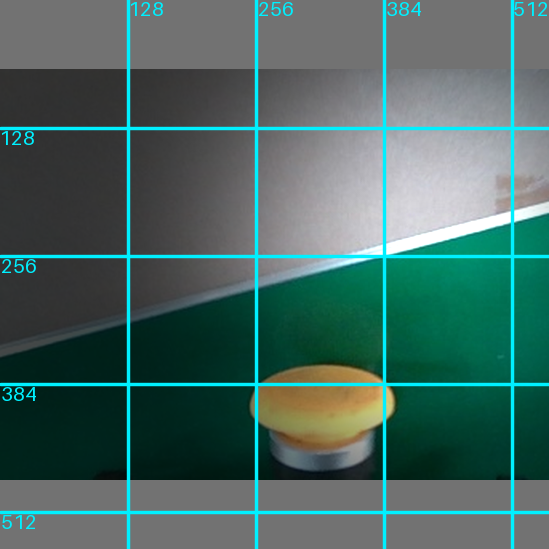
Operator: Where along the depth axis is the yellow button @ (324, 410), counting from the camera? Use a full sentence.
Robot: Measured from the camera, the yellow button @ (324, 410) is 6.3 inches away.
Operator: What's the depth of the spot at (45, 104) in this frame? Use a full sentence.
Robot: The distance from the camera to the spot at (45, 104) comes out to 10.8 inches.
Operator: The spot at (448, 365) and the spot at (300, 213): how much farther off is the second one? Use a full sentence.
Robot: From the camera, the spot at (300, 213) is more distant than the spot at (448, 365) by 3.0 inches.
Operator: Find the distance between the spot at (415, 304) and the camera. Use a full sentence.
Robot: As far as I can tell, the spot at (415, 304) is 7.1 inches from the camera.
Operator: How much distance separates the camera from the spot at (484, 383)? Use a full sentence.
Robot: As far as I can tell, the spot at (484, 383) is 7.0 inches from the camera.
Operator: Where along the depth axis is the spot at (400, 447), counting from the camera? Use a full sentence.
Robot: The spot at (400, 447) appears at a camera distance of 7.3 inches.
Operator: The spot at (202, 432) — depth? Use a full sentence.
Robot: Along the camera's viewing axis, the spot at (202, 432) is 7.8 inches out.
